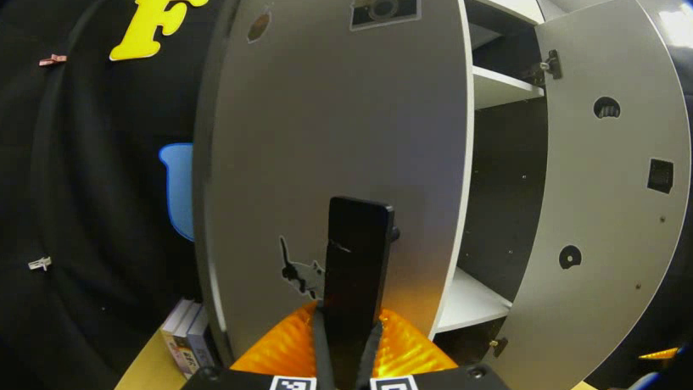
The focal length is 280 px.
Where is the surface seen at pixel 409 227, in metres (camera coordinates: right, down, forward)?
(0.030, 0.018, 0.128)

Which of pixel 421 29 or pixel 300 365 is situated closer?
pixel 300 365

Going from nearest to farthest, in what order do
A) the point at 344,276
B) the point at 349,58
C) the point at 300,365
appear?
the point at 300,365, the point at 344,276, the point at 349,58

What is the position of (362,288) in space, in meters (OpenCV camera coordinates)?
(0.007, 0.042, 0.102)

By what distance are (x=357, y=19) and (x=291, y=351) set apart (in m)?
0.19

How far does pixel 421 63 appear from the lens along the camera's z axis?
0.12 metres

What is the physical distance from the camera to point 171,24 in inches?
16.62

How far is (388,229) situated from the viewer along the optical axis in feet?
0.31

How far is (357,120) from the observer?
0.14 m

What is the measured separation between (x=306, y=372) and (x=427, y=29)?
7.04 inches

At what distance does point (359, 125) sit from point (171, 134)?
0.52 meters

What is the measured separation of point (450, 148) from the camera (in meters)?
0.11

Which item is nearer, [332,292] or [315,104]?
[332,292]

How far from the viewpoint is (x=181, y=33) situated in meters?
0.44

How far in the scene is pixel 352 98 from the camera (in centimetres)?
13.5

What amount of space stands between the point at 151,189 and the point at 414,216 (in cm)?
58.8

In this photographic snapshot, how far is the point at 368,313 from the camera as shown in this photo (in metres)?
0.10

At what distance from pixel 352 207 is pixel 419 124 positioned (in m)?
0.06

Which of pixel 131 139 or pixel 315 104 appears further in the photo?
pixel 131 139

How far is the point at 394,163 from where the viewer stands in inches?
5.05

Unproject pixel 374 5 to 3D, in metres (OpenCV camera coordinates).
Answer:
(0.017, -0.127, 0.123)

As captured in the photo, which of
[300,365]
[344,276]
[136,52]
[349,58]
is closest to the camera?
[300,365]

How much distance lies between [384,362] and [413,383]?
1.9 centimetres
